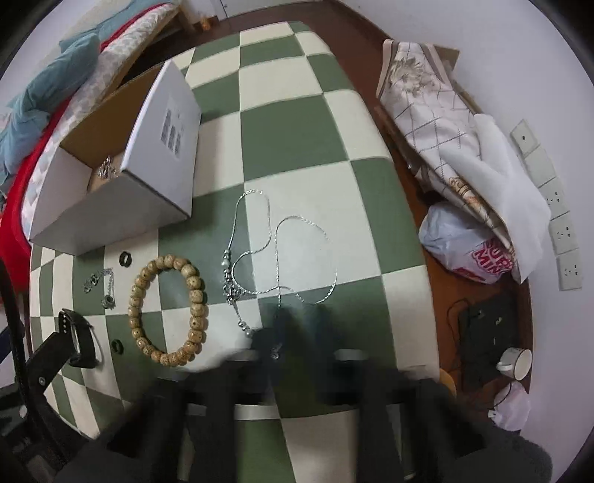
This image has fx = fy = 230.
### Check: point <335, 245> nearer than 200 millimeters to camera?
yep

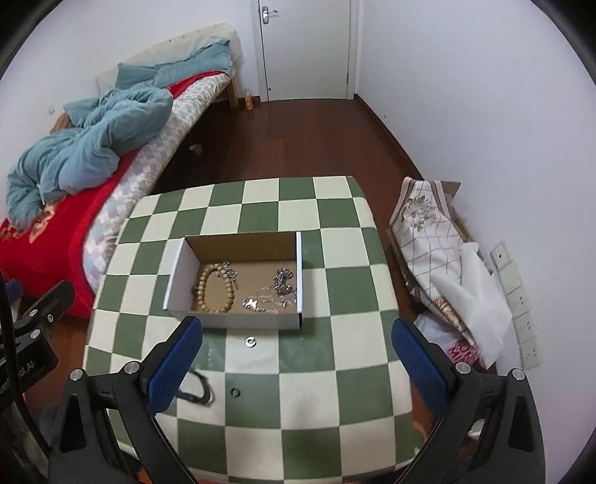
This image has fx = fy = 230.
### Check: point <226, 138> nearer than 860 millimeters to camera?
nope

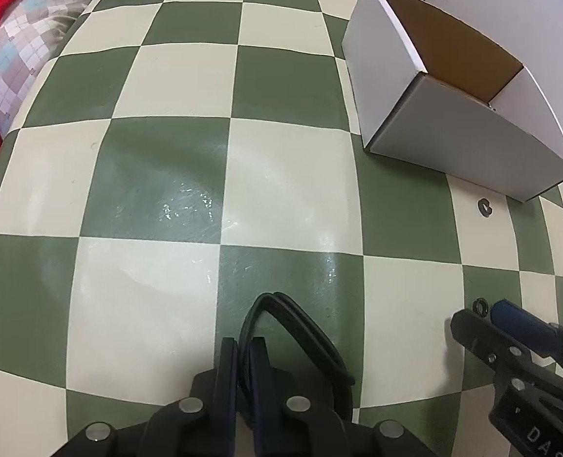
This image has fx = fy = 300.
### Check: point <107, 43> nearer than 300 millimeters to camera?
yep

